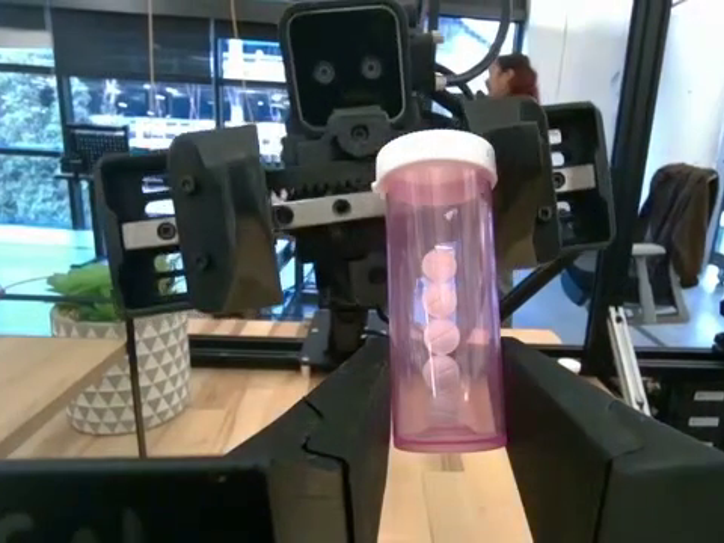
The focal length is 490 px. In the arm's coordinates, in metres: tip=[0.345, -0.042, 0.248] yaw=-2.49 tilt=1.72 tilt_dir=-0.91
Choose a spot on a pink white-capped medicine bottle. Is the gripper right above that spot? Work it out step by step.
Pink white-capped medicine bottle: pixel (433, 163)
Spot straight below the gripper: (442, 361)
Offset right in the picture: about -0.004 m
Offset up in the picture: about 0.001 m
Picture right, in the arm's axes = (cos(yaw), sin(yaw)) = (cos(-2.49), sin(-2.49)) = (-0.795, -0.606)
Picture up, in the arm's axes = (-sin(yaw), cos(yaw)) = (0.606, -0.795)
Move = offset right * picture right + offset up * picture up = -0.004 * (-0.795, -0.606) + 0.001 * (0.606, -0.795) = (0.004, 0.002) m
New position = tip + move = (0.345, -0.042) + (0.004, 0.002) = (0.349, -0.040) m
Distance to move = sqrt(0.004^2 + 0.002^2) = 0.004 m
Lined up (within 0.02 m)? 0.004 < 0.02, so yes
